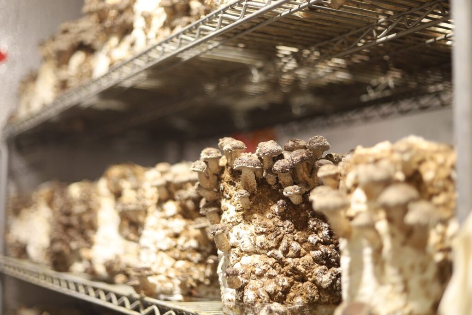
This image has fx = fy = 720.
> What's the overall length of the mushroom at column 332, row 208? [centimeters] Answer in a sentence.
The object referred to as the mushroom at column 332, row 208 is roughly 6.0 centimetres long.
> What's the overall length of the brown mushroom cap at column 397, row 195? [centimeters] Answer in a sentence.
The object referred to as the brown mushroom cap at column 397, row 195 is roughly 3.8 centimetres long.
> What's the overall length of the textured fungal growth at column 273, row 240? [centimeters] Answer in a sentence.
The object referred to as the textured fungal growth at column 273, row 240 is roughly 22.4 centimetres long.
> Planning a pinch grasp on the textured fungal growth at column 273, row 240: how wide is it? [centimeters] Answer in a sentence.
The width of the textured fungal growth at column 273, row 240 is 13.8 centimetres.
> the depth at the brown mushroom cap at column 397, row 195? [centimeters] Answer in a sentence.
The brown mushroom cap at column 397, row 195 lies at roughly 68.3 centimetres from the camera.
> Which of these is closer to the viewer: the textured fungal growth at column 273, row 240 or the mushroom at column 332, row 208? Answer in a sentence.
The textured fungal growth at column 273, row 240 and the mushroom at column 332, row 208 differ in depth, and the closer of them is the mushroom.
